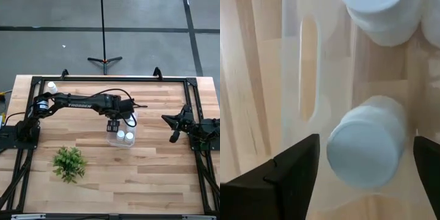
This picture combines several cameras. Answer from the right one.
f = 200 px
The pill bottle at pixel (365,145) is at a depth of nine centimetres.
